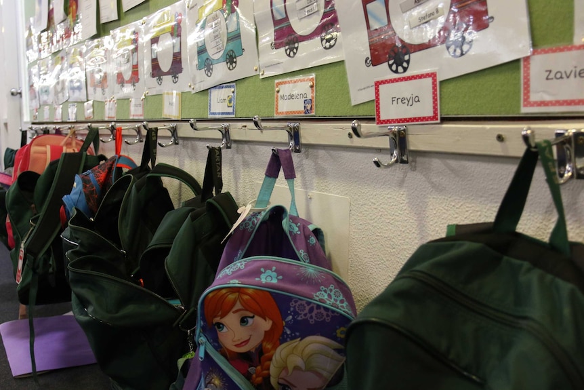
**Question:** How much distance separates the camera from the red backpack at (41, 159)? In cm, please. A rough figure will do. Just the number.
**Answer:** 166

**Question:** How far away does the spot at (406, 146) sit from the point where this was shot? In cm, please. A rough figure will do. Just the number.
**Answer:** 93

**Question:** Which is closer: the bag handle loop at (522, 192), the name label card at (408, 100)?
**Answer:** bag handle loop

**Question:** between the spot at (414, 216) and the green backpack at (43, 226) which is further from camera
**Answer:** green backpack at (43, 226)

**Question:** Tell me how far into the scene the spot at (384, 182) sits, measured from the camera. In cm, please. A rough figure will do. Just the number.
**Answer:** 98

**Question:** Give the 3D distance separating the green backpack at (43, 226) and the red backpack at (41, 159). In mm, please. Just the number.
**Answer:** 346

